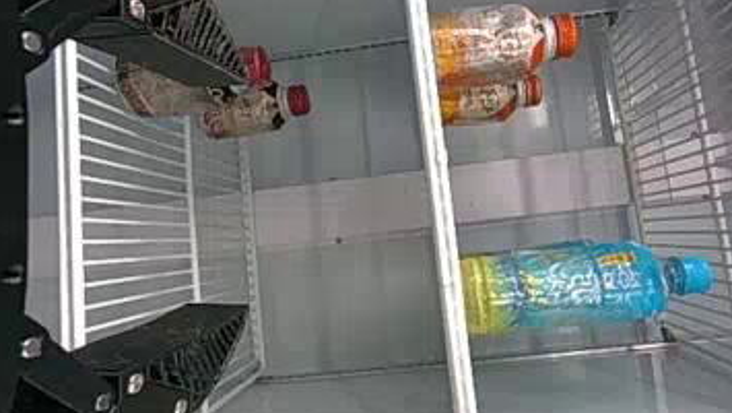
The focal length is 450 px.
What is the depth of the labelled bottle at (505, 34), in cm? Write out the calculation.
True span ≈ 6.2 cm
Edges: (502, 6), (511, 80)
Apparent span = √((511 − 502)² + (80 − 6)²) = 75 px
Depth = focal length × true span / apparent span = 450 × 6.2 / 75 = 37.2 cm
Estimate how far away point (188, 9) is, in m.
0.144
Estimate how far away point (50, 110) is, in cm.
73.3
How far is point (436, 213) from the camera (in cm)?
31.5
